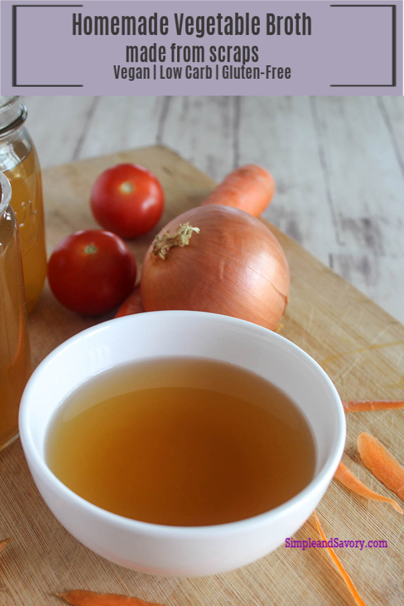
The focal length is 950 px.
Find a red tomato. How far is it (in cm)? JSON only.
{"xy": [91, 272], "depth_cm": 57.7}
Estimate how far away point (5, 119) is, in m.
0.507
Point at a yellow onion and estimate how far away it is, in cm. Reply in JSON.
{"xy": [217, 266], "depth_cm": 53.0}
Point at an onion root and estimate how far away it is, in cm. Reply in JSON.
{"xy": [173, 240], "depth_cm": 53.6}
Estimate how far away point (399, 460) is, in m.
0.491
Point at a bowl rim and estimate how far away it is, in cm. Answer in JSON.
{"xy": [180, 530], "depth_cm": 38.3}
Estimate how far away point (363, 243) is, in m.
0.791
